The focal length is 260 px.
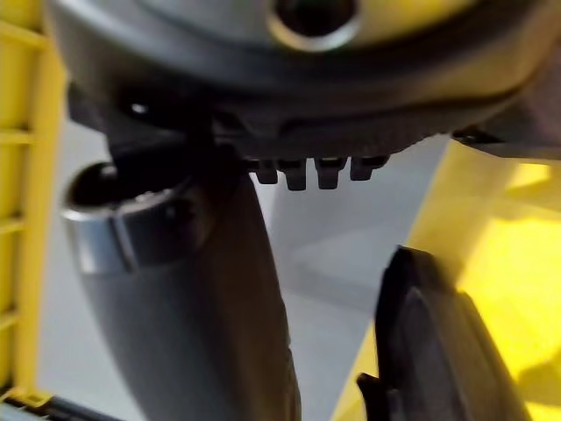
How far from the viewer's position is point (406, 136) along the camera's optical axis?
0.238 ft

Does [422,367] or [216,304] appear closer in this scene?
[216,304]

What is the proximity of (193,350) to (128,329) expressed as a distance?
0.013 m

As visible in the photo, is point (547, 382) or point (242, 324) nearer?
point (242, 324)

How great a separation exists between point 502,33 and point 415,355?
22.1cm

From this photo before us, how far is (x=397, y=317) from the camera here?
0.834 feet

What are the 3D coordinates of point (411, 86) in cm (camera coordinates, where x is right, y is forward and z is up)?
(2.5, 5.5, 2.6)

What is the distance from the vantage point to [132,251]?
0.045m

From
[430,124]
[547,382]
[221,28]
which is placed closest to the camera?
[221,28]

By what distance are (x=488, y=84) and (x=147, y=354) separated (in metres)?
0.092

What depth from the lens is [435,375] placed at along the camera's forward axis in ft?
0.593

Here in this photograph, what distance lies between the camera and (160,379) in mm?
56

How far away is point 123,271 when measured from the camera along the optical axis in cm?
4.5

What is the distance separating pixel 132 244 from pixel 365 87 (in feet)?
0.172

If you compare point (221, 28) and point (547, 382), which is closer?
point (221, 28)

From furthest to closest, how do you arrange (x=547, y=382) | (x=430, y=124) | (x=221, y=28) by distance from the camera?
(x=547, y=382) > (x=430, y=124) > (x=221, y=28)

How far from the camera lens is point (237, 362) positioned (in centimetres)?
6.1

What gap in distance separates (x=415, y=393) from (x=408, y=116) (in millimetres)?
214

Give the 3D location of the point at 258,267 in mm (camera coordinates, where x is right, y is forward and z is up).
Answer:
(-7, 66, -13)

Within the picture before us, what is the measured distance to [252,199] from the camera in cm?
6.8

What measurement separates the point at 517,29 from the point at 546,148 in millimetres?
127

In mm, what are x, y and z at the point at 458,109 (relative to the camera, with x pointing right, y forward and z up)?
(41, 64, 25)

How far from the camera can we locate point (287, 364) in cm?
8.1
